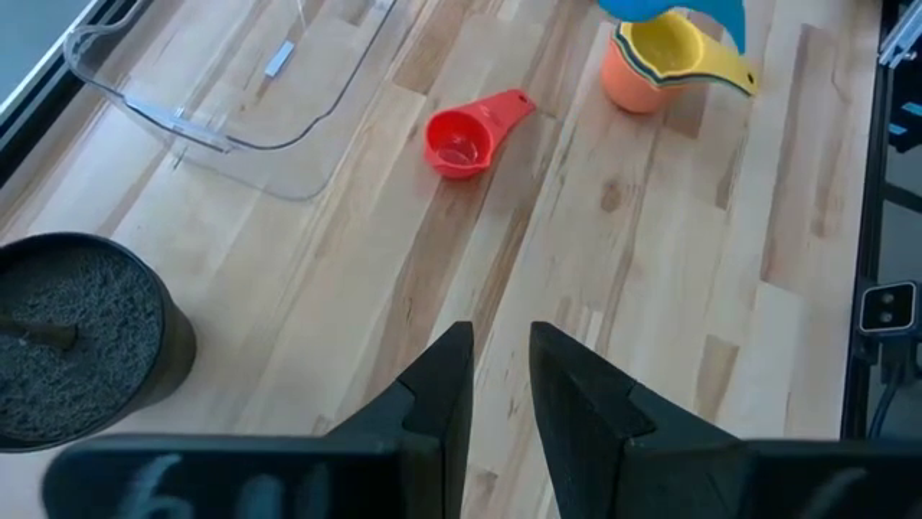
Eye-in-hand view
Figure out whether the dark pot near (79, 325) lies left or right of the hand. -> Left, as far as I can tell.
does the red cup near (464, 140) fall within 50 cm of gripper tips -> yes
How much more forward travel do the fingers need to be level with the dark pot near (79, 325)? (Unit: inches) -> 6 in.
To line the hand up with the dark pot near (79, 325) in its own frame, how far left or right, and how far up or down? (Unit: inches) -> The gripper should go 9 in left and 3 in down.
